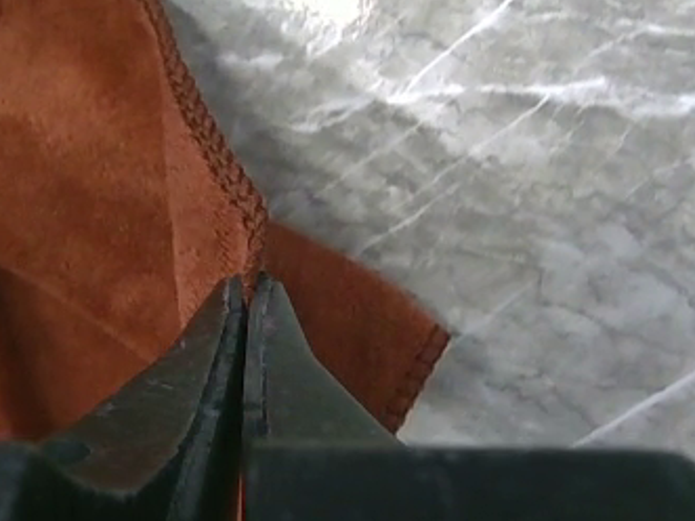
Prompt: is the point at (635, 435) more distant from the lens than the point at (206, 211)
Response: yes

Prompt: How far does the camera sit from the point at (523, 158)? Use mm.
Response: 217 millimetres

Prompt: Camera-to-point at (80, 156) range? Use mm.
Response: 217 millimetres

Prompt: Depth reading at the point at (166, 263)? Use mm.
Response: 217 millimetres

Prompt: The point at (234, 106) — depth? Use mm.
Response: 221 millimetres

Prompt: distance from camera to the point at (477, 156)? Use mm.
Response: 218 millimetres

